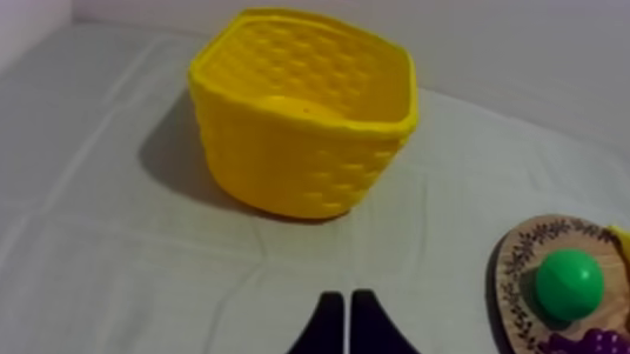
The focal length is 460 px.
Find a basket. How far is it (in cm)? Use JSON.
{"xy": [299, 165], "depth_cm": 36.1}
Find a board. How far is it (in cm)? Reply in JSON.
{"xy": [509, 294], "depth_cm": 39.3}
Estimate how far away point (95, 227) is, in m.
0.352
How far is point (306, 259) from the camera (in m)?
0.388
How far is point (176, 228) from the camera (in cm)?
37.5
